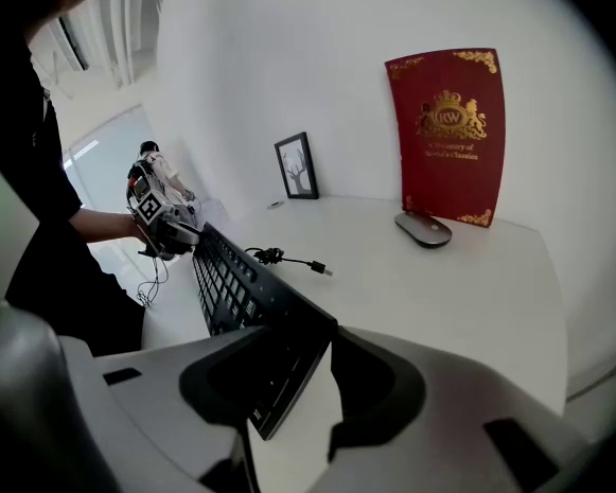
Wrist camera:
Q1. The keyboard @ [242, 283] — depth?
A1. around 12.7 centimeters

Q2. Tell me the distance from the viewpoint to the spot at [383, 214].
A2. around 31.4 centimeters

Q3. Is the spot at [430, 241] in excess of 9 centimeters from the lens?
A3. yes

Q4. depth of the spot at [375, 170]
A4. around 34.0 centimeters

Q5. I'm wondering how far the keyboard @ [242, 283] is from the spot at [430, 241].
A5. around 23.7 centimeters

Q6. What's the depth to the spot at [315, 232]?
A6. around 33.2 centimeters

